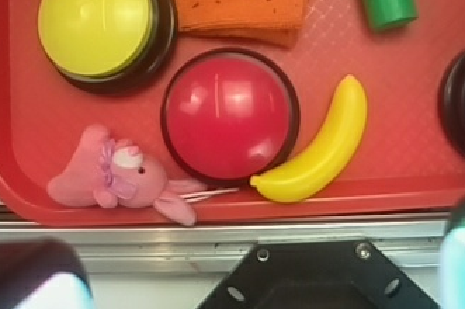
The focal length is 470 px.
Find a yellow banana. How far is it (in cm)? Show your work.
Location: (318, 143)
Edges: (272, 201), (367, 98)
Size in the image = √((367 - 272)² + (201 - 98)²) = 140 px
Actual size ≈ 8.6 cm
Distance = focal length · actual size / size in the image = 470 · 8.6 / 140 = 28.9 cm
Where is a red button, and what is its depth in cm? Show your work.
Location: (228, 114)
Edges: (168, 145), (289, 84)
Size in the image = √((289 - 168)² + (145 - 84)²) = 136 px
Actual size ≈ 8.3 cm
Distance = focal length · actual size / size in the image = 470 · 8.3 / 136 = 28.7 cm
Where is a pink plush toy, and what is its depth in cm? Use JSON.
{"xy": [118, 176], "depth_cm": 28.1}
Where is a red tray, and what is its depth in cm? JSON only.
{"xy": [2, 111], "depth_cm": 30.1}
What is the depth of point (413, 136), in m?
0.301
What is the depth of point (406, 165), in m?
0.300
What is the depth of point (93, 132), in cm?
29.4
